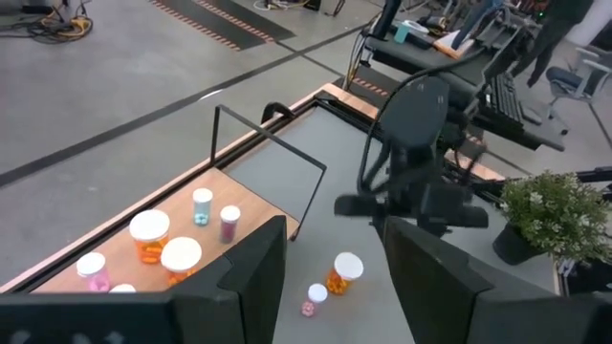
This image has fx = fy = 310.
Q: On which side should I place a label so it stays clear of the small pink bottle seen at <92, 262>, left or right?
A: right
Q: If you kept only the pixel columns with index above width / 2, would the small pink bottle seen at <92, 262> still be visible?
A: no
